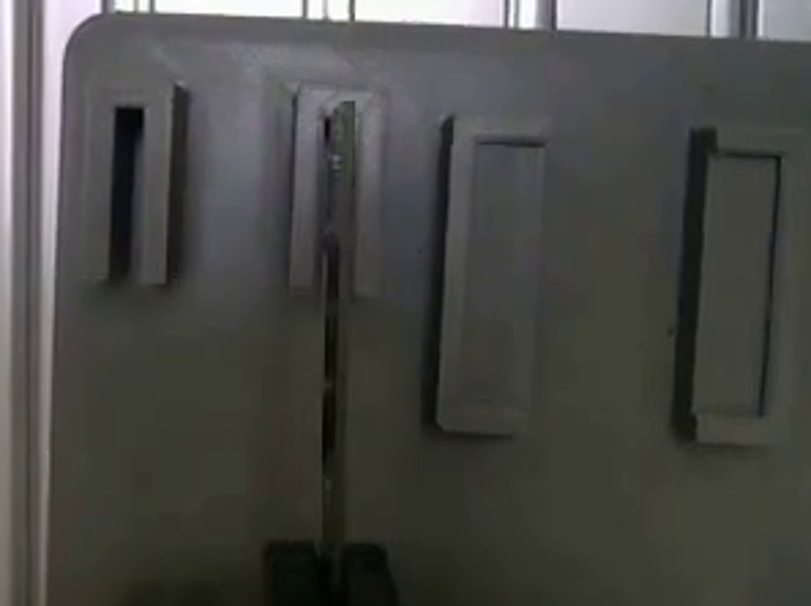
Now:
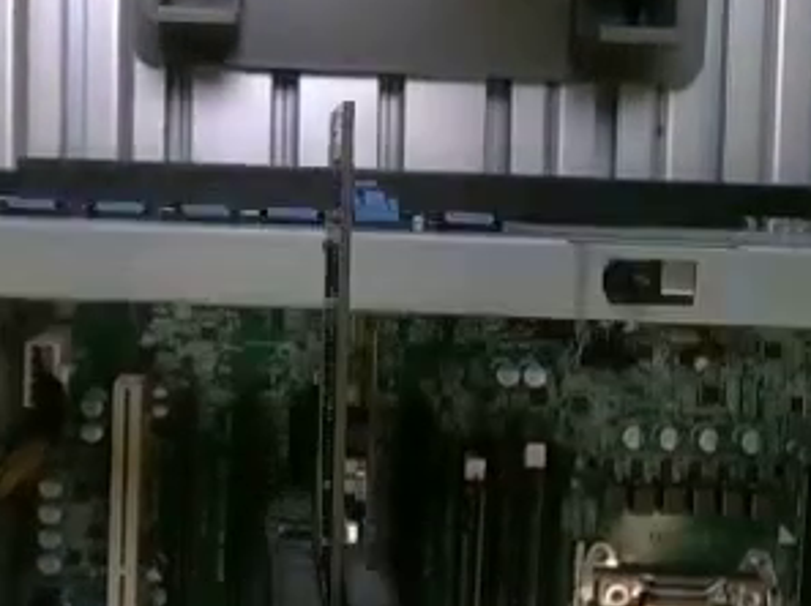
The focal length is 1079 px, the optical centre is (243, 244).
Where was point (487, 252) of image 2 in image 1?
out of view
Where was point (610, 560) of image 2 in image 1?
out of view
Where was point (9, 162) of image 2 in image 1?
out of view
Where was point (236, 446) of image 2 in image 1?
out of view
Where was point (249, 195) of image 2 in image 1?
out of view
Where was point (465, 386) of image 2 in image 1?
out of view
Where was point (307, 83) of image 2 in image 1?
out of view
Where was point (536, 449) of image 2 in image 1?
out of view
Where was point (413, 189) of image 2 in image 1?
out of view
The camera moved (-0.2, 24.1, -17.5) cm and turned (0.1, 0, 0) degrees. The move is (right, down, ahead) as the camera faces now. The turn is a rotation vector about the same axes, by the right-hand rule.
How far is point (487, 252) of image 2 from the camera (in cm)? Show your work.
In image 1: out of view, so can't triangulate
Depth: about 22.8 cm
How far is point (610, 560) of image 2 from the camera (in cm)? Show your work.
In image 1: out of view, so can't triangulate
Depth: about 38.1 cm
